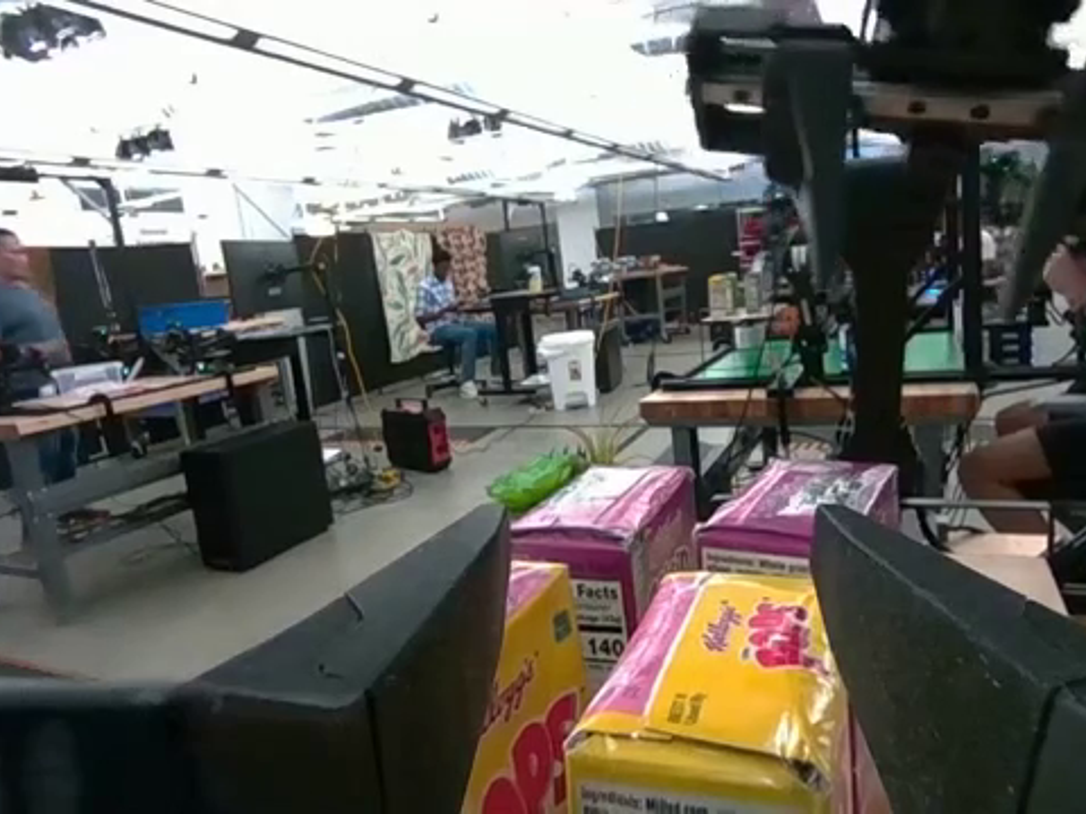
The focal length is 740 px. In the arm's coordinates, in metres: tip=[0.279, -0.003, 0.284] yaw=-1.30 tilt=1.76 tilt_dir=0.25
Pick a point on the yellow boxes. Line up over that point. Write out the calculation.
Yellow boxes: pixel (713, 677)
Going straight down, the gripper lands at: (688, 752)
Gap right in the image ≈ 0.007 m
Gap up in the image ≈ 0.018 m
Image right, in the arm's axes = (cos(yaw), sin(yaw)) = (cos(-1.30), sin(-1.30)) = (0.267, -0.964)
Image up, in the arm's axes = (-sin(yaw), cos(yaw)) = (0.964, 0.267)
Move = gap right * image right + gap up * image up = 0.007 * (0.267, -0.964) + 0.018 * (0.964, 0.267) = (0.019, -0.002) m
New position = tip + move = (0.279, -0.003) + (0.019, -0.002) = (0.298, -0.005) m
Length of the move = sqrt(0.019^2 + (-0.002)^2) = 0.019 m
Lined up before the move (within 0.02 m)? 0.019 < 0.02, so yes
